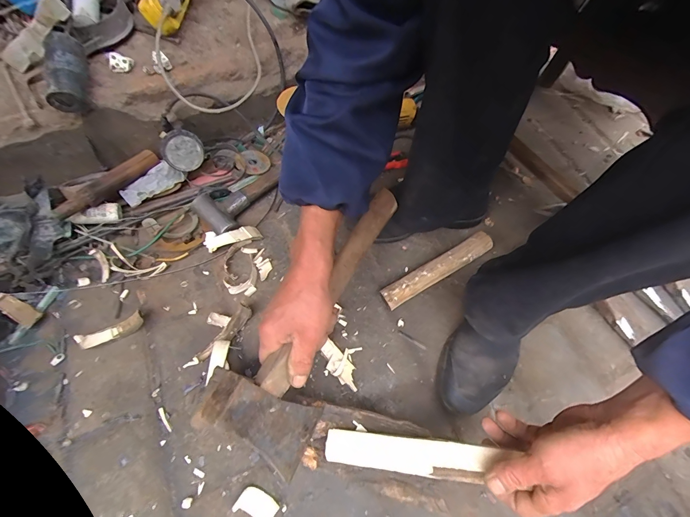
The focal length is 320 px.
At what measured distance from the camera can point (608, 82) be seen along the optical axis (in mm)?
491

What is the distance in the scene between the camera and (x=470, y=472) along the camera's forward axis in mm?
338

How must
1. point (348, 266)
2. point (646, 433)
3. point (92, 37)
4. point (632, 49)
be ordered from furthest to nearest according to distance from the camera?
point (92, 37)
point (632, 49)
point (348, 266)
point (646, 433)

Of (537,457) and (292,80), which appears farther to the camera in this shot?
(292,80)

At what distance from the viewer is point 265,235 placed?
1.946ft

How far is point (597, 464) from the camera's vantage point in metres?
0.274

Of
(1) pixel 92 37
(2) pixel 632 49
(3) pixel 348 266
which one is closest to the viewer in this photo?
(3) pixel 348 266

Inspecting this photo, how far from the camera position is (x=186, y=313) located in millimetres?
529

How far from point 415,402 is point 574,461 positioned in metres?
0.224

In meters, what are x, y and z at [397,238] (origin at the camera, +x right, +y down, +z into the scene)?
(0.096, -0.036, 0.586)

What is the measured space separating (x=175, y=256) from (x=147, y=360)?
0.567ft

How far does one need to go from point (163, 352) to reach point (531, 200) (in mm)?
728

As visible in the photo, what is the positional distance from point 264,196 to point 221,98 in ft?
0.641

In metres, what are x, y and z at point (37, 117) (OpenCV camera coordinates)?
(-0.508, -0.234, 0.531)

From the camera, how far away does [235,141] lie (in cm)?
68.0

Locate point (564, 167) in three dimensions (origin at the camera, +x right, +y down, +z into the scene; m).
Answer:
(0.479, -0.197, 0.700)

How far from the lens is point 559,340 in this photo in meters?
0.534

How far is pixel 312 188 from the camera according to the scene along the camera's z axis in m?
0.323

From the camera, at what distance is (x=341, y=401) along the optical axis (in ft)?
1.567

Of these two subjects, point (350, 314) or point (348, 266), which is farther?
point (350, 314)

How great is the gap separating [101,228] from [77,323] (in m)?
0.162

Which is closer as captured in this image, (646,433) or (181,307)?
(646,433)

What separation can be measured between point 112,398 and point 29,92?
51.3 cm
